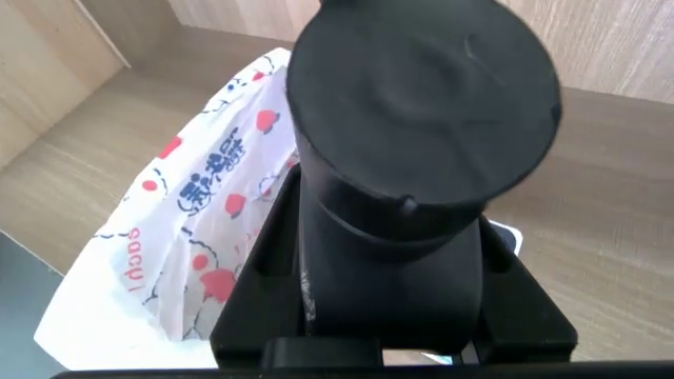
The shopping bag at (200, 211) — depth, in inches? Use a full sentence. The shopping bag at (200, 211) has a depth from the camera of 14.2 in.
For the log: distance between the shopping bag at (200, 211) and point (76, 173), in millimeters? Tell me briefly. Straight-line distance, the shopping bag at (200, 211) to point (76, 173): 270 mm.
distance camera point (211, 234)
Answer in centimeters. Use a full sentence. Point (211, 234) appears at a camera distance of 37.3 cm.
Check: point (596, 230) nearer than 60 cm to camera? yes
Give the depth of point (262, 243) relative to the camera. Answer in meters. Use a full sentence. Seen from the camera, point (262, 243) lies at a depth of 0.091 m.
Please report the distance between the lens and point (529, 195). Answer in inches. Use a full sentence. The camera is separated from point (529, 195) by 14.7 in.
